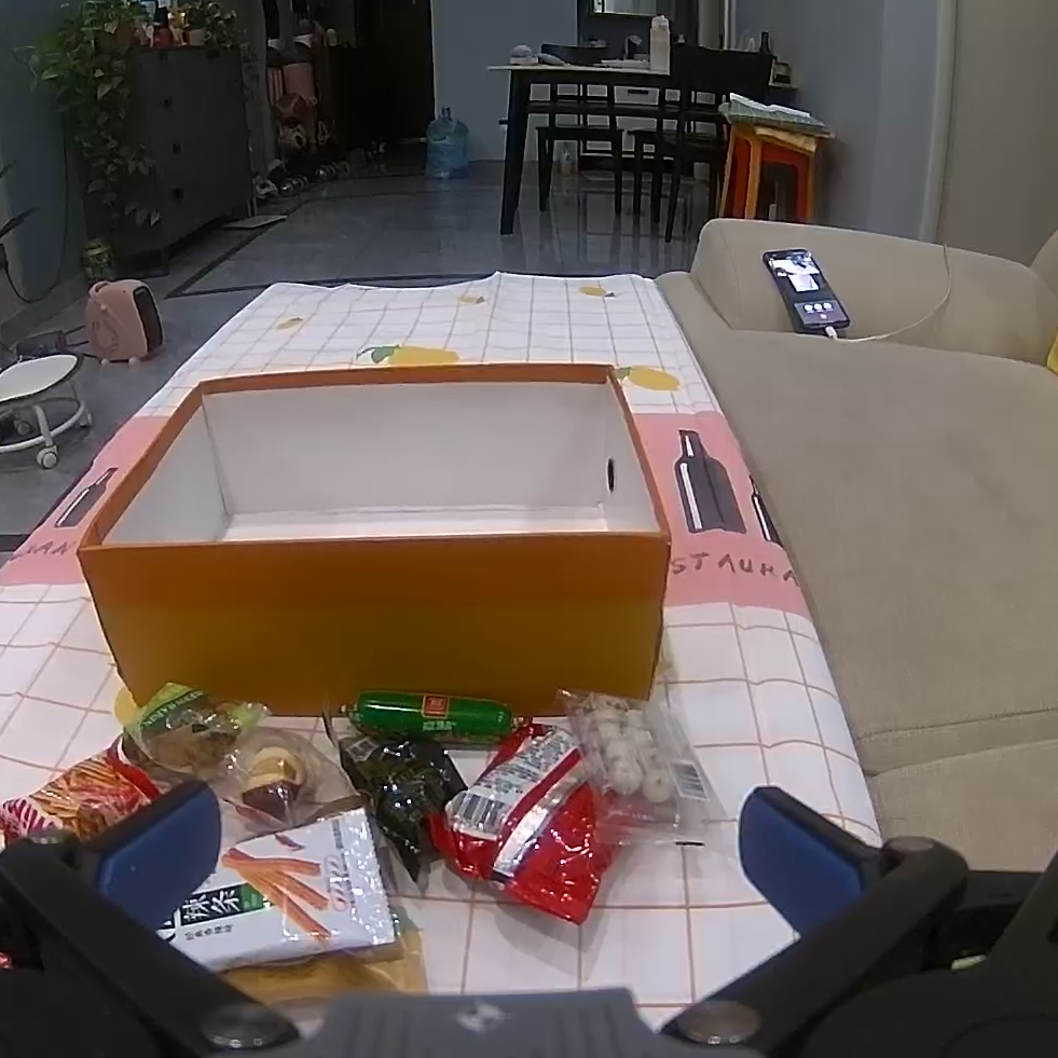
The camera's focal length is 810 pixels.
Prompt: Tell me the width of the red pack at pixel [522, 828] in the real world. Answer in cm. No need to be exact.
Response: Looks like 7 cm.

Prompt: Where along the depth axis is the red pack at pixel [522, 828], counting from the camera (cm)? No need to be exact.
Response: Roughly 33 cm.

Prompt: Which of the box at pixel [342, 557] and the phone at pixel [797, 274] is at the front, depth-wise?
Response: The box, it seems.

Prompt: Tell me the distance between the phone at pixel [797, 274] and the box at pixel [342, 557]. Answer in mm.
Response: roughly 902 mm

